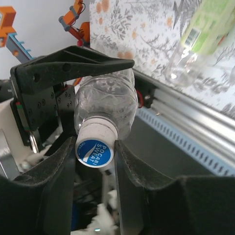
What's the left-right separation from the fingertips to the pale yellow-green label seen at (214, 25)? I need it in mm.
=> Right 167 millimeters
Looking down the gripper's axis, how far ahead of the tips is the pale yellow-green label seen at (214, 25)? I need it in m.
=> Approximately 0.194 meters
